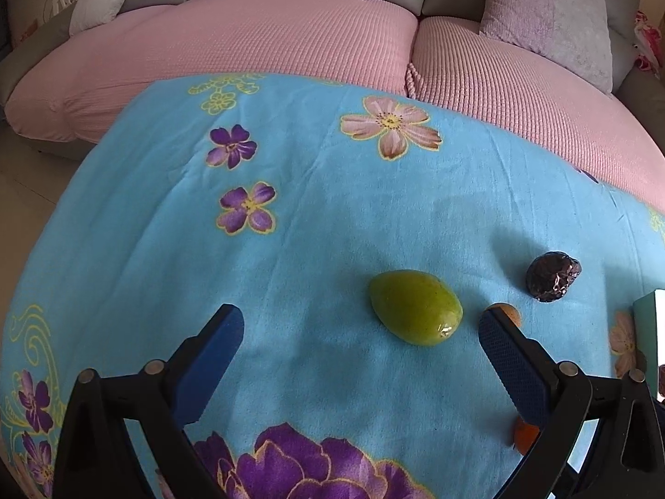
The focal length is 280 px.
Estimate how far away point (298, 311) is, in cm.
14.7
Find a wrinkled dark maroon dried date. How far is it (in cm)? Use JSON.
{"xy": [553, 276], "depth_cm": 14.9}
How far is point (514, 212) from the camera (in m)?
0.206
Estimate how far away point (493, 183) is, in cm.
21.8
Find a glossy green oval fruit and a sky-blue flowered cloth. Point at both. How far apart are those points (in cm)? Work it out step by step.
Glossy green oval fruit: pixel (415, 307), depth ≈ 13.4 cm
Sky-blue flowered cloth: pixel (308, 194), depth ≈ 18.6 cm
Gap in the image plane ≈ 8.7 cm
Depth gap = 18.6 − 13.4 = 5.2 cm
Straight-line distance = √(gap in the image plane² + depth gap²) = √(8.7² + 5.2²) = 10.1 cm
